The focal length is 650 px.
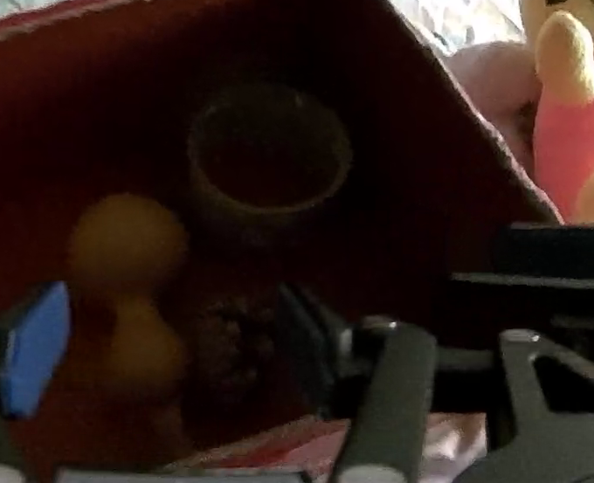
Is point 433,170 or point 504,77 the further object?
point 504,77

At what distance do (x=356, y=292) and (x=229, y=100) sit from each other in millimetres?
116

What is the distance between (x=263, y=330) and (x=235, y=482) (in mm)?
228

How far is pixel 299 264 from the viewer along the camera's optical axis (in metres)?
0.320

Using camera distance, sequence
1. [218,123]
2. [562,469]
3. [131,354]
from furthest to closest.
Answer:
1. [218,123]
2. [131,354]
3. [562,469]

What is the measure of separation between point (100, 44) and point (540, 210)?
19.5 centimetres

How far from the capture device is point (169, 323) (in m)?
0.292

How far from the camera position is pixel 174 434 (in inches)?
10.83

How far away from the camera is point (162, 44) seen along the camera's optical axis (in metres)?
0.284

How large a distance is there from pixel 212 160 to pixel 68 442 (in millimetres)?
160

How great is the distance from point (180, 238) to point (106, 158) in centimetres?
7.5

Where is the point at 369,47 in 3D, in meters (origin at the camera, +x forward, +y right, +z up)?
(0.304, 0.037, 0.092)

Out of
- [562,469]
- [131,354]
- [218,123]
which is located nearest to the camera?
[562,469]

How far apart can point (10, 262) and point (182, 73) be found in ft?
0.444

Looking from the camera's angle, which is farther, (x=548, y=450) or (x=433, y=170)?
(x=433, y=170)

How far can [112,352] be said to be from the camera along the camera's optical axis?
27.2 centimetres

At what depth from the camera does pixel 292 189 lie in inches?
13.41

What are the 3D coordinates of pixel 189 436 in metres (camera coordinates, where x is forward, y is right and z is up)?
(0.278, -0.045, -0.087)

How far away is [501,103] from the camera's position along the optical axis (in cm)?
34.7

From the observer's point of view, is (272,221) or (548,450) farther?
(272,221)

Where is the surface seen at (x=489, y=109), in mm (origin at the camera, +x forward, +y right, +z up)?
(352, 110, 70)

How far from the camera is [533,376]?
0.288 feet

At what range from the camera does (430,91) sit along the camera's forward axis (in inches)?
10.58
